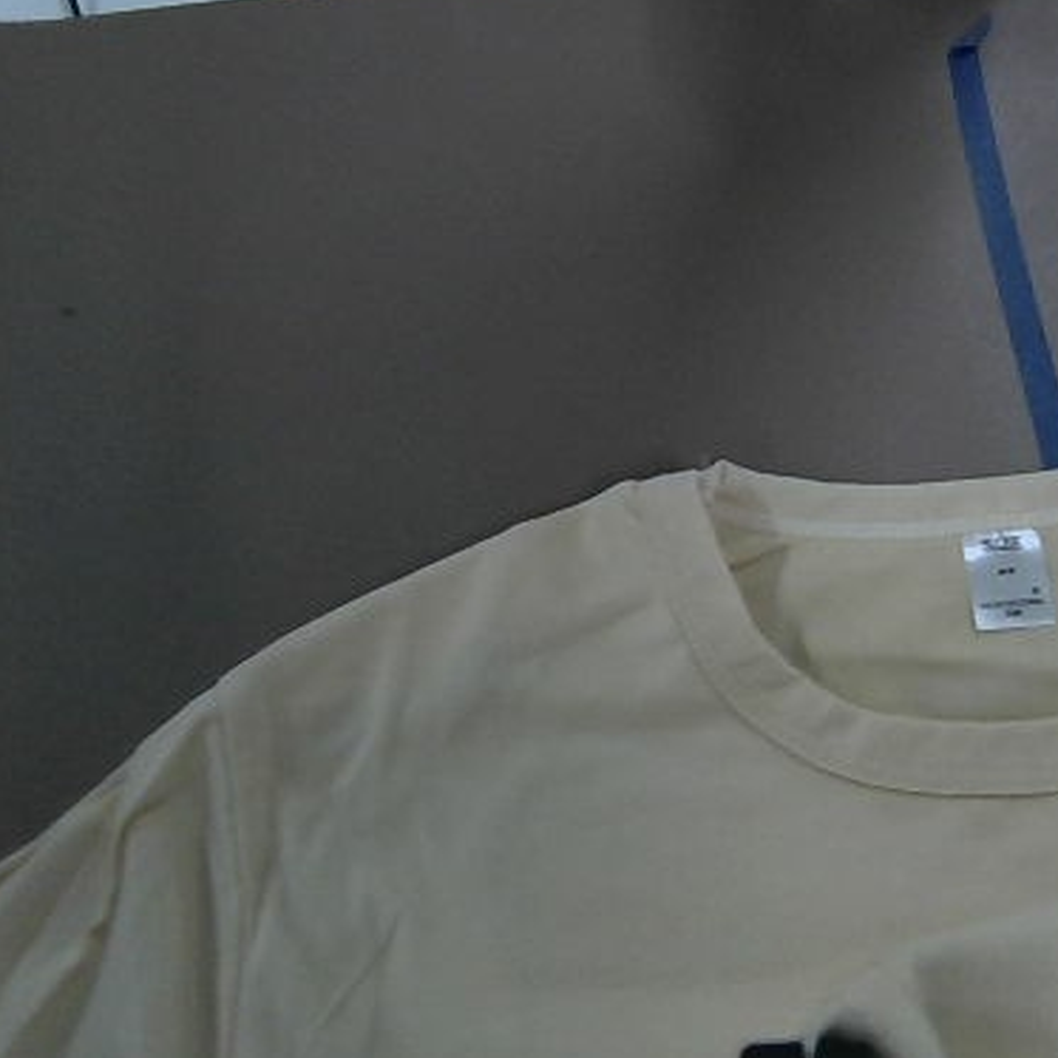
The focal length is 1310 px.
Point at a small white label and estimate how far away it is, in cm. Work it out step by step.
Pixel: (1011, 585)
Opposite edges: (1001, 532), (1016, 627)
Size in pixels = √((1016 − 1001)² + (627 − 532)²) = 96 px
Real size ≈ 2.5 cm
Distance = focal length × real size ÷ size in pixels = 1310 × 2.5 ÷ 96 = 34.1 cm
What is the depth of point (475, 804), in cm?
32.2
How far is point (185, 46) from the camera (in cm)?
43.3
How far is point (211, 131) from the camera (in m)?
0.417
